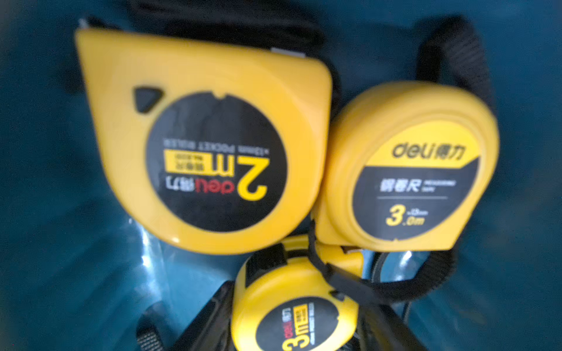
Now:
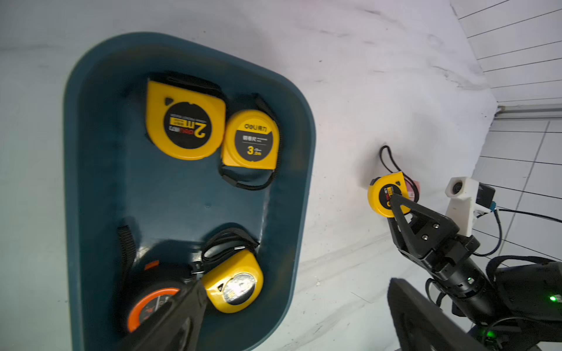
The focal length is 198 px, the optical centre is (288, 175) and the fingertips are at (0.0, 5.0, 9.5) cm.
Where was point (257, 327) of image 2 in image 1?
out of view
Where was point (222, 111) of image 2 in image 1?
[318, 104]
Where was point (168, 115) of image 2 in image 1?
[156, 145]
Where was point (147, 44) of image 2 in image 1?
out of view
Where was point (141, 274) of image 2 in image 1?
out of view
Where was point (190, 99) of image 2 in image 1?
[217, 81]
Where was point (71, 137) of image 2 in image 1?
out of view
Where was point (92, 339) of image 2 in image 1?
out of view
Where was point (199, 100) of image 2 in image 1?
[245, 79]
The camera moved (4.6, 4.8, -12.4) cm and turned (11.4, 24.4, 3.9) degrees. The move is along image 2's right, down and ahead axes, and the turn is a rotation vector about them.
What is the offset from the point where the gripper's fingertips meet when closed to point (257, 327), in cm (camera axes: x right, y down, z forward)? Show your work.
Match in image 1: out of view, so can't triangulate
Depth by eye ≈ 20.5 cm
Right of the camera ≈ -3.3 cm
Down from the camera ≈ 14.8 cm
From the fingertips = (right, down, depth) − fingertips = (-3.3, 14.8, 20.5) − (0.0, 5.0, 9.5) = (-3.3, 9.8, 11.0) cm
Between the fingers? no
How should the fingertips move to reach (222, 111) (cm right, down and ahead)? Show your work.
Match in image 1: (318, 104)
Lens distortion: small
Without the rotation = (318, 104) rotated by (-11.4, -24.4, -3.9) degrees = (229, 146)
Disparity in y = 146 − 111 = 35 px
Pixels from centre = 146 − 175 = -29 px
Depth = (focal length × move down − pixels from centre × move ahead) / disparity = (198 × 4.8 − (-29) × (-12.4)) / 35 = (950.4 − 359.6) / 35 = 590.8 / 35 = 16.9 cm
Right of the camera ≈ -5.7 cm
Down from the camera ≈ -5.2 cm
From the fingertips = (right, down, depth) − fingertips = (-5.7, -5.2, 16.9) − (0.0, 5.0, 9.5) = (-5.7, -10.2, 7.4) cm
Between the fingers? no
